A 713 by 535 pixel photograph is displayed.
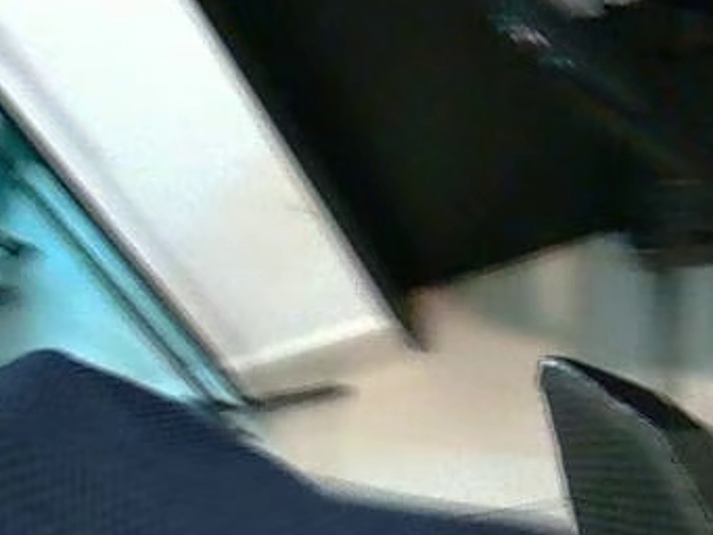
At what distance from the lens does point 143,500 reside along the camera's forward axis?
7.3cm

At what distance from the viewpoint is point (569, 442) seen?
0.11 meters

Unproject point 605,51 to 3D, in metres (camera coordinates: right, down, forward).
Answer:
(0.251, -0.222, 0.908)

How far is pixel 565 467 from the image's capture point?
0.352 feet

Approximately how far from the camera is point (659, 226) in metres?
0.94

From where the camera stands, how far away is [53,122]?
120.5 cm

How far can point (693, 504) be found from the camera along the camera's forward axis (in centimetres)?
7.9

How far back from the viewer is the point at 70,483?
0.233 feet

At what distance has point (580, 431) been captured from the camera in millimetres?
102

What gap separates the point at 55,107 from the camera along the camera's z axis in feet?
3.90

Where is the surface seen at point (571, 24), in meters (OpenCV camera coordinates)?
(0.215, -0.248, 0.896)
